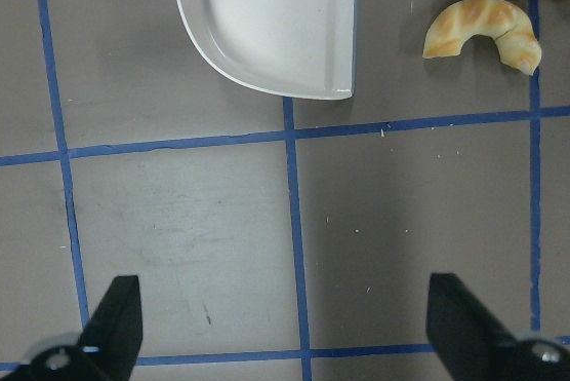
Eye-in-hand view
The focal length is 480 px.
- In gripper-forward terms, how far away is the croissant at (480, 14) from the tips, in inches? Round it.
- 12in
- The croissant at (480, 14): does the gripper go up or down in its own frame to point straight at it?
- Up
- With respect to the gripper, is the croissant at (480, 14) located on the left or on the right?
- Right
